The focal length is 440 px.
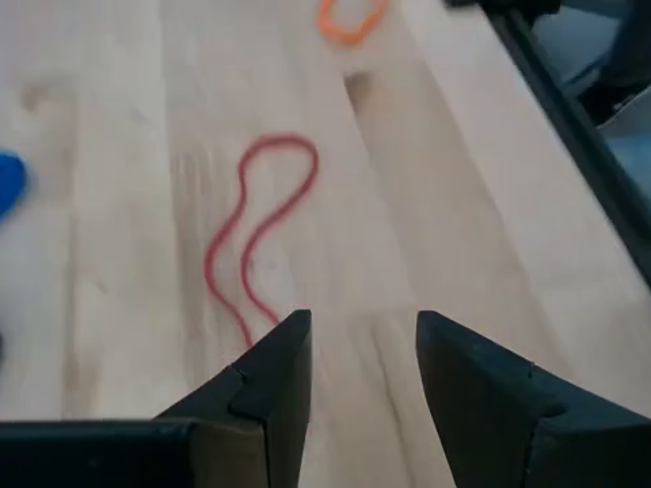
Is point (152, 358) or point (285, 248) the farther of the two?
point (285, 248)

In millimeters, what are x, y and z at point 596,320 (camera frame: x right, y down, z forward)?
(105, 30, 169)

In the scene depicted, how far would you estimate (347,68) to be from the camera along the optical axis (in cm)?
23.8

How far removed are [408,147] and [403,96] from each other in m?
0.03

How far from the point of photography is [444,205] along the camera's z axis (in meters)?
0.20

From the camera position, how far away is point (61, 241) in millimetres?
194

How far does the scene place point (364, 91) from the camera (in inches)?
9.04

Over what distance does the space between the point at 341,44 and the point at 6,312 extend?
0.21m

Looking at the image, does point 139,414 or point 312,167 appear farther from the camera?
point 312,167

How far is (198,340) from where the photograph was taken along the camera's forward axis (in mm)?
171

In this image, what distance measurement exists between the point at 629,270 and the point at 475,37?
14.9 centimetres

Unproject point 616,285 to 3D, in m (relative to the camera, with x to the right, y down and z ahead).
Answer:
(0.117, 0.017, 0.175)

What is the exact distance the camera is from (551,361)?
16.2cm

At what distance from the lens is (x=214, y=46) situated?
250mm

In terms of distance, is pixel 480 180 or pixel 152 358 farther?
pixel 480 180

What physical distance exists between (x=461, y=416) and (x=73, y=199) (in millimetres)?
196

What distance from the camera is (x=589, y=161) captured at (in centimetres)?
20.4

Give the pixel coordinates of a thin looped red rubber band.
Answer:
(261, 229)
